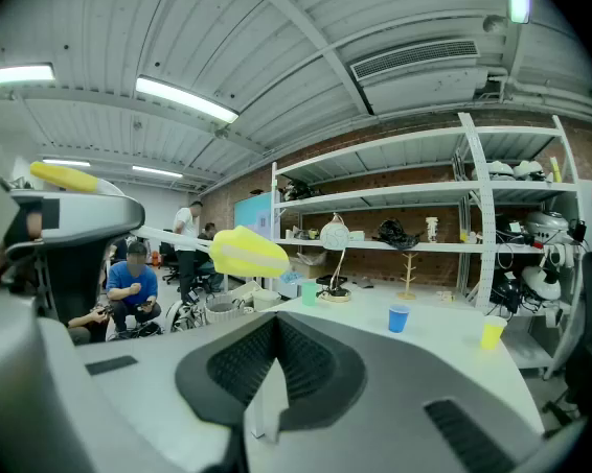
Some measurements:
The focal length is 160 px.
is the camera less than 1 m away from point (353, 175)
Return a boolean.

False

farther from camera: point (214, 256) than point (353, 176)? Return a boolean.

False

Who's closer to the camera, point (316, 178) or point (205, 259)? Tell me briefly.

That's point (316, 178).

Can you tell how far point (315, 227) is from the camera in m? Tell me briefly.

About 2.31 m.

